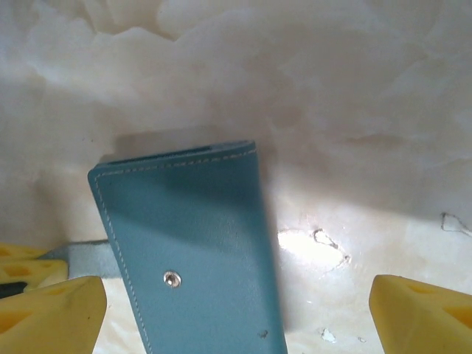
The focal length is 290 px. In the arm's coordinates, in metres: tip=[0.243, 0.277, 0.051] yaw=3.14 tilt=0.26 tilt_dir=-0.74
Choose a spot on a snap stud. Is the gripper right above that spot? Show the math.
Snap stud: pixel (171, 278)
Going straight down, the gripper lands at: (249, 252)
Offset right in the image ~ -0.034 m
Offset up in the image ~ -0.015 m
Image right, in the arm's axes = (cos(yaw), sin(yaw)) = (cos(3.14), sin(3.14)) = (-1.000, 0.002)
Image up, in the arm's axes = (-sin(yaw), cos(yaw)) = (-0.002, -1.000)
Move = offset right * image right + offset up * image up = -0.034 * (-1.000, 0.002) + (-0.015) * (-0.002, -1.000) = (0.034, 0.015) m
Goal = tip + move = (0.243, 0.277) + (0.034, 0.015) = (0.277, 0.292) m
Distance to move = sqrt(0.034**2 + 0.015**2) = 0.037 m
Lined up (within 0.02 m)? 0.037 >= 0.02, so no
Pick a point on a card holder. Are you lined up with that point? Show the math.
Card holder: pixel (199, 243)
Going straight down, the gripper lands at: (249, 252)
Offset right in the image ~ -0.020 m
Offset up in the image ~ 0.003 m
Image right, in the arm's axes = (cos(yaw), sin(yaw)) = (cos(3.14), sin(3.14)) = (-1.000, 0.002)
Image up, in the arm's axes = (-sin(yaw), cos(yaw)) = (-0.002, -1.000)
Move = offset right * image right + offset up * image up = -0.020 * (-1.000, 0.002) + 0.003 * (-0.002, -1.000) = (0.020, -0.003) m
Goal = tip + move = (0.243, 0.277) + (0.020, -0.003) = (0.263, 0.274) m
Distance to move = sqrt(0.020**2 + (-0.003)**2) = 0.02022 m
Lined up (within 0.02 m)? 0.02022 >= 0.02, so no
